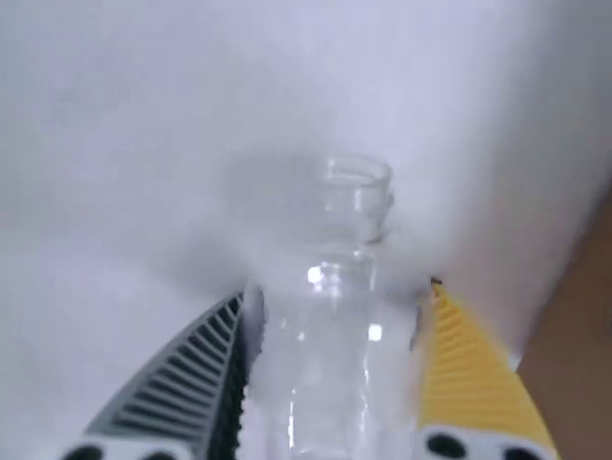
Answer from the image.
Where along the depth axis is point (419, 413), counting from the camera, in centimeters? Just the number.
8.1
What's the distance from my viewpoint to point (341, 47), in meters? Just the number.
0.111
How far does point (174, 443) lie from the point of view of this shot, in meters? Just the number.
0.074
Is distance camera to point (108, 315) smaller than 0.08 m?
no
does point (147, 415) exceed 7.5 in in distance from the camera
no
